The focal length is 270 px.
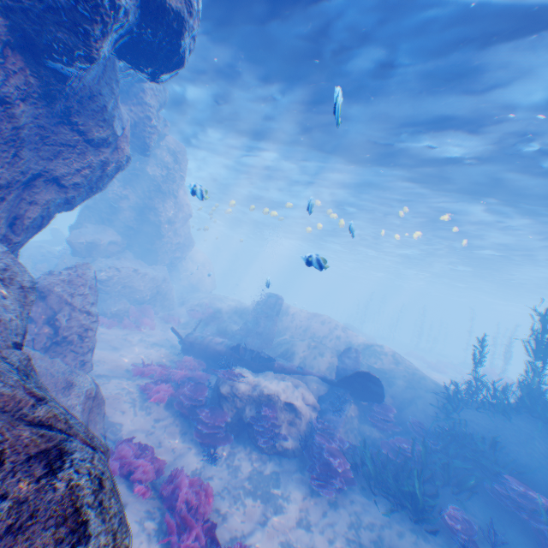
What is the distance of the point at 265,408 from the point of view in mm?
9906

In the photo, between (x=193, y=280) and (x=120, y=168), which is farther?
(x=193, y=280)

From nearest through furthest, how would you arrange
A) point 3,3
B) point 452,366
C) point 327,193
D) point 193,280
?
1. point 3,3
2. point 327,193
3. point 193,280
4. point 452,366

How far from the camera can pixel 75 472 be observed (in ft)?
7.03

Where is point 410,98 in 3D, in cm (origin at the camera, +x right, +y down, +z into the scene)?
(522, -669, 1047)

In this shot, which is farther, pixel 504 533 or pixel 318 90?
pixel 318 90

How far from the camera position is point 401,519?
7805 millimetres

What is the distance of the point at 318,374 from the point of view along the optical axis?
41.3 ft

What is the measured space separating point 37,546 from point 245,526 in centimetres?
721

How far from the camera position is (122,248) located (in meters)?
20.2

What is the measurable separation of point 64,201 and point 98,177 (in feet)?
3.95

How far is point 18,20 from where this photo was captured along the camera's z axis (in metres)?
4.77

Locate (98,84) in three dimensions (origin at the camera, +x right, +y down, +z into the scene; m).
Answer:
(-4.39, -4.76, 6.87)

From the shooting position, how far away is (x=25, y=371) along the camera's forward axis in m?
3.38

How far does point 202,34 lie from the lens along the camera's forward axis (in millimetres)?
10039

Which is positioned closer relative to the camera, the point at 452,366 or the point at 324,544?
the point at 324,544

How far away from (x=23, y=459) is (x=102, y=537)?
0.83 meters

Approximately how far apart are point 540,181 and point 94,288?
67.2 ft

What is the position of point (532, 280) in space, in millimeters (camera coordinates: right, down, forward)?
(30415, 757, 32281)

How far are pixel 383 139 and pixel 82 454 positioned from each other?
15.3 metres

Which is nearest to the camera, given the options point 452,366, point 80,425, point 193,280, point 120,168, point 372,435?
point 80,425

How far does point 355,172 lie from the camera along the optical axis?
17391 mm

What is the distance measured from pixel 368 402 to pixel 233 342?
22.8ft
